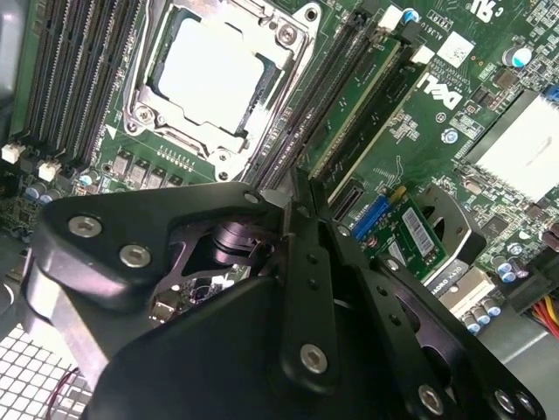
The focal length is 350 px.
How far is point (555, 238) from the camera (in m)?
0.20
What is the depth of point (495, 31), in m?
0.16
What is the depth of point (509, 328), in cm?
22.5
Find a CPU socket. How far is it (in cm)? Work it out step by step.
Location: (218, 66)
Opposite edges: (133, 59), (287, 97)
Apparent span = √((287 − 133)² + (97 − 59)²) = 159 px
True span ≈ 7.9 cm
Distance from the camera = focal length × true span / apparent span = 350 × 7.9 / 159 = 17.4 cm
